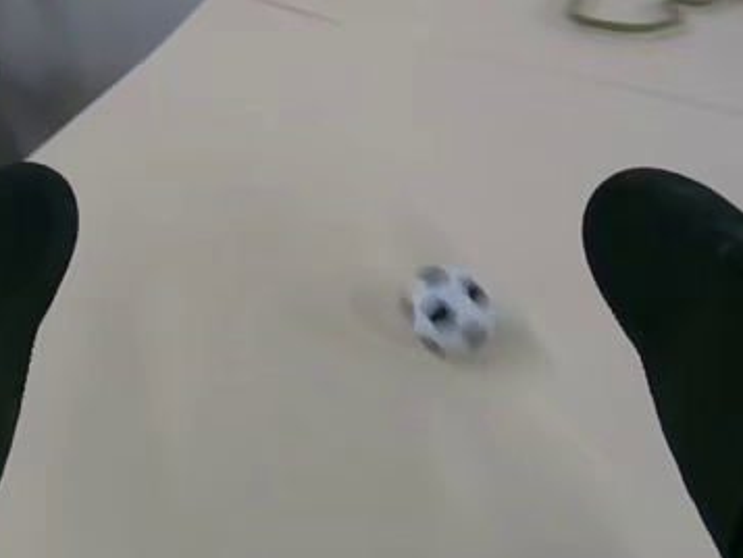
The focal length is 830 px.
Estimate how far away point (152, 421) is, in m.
0.186
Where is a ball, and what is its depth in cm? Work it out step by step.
Pixel: (452, 309)
Opposite edges: (413, 311), (496, 311)
Size in pixels = 496 - 413 = 83 px
Actual size ≈ 2.2 cm
Distance from the camera = focal length * actual size / size in pixels = 830 * 2.2 / 83 = 22.0 cm
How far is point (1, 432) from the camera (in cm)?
8.2
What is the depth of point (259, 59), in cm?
34.8
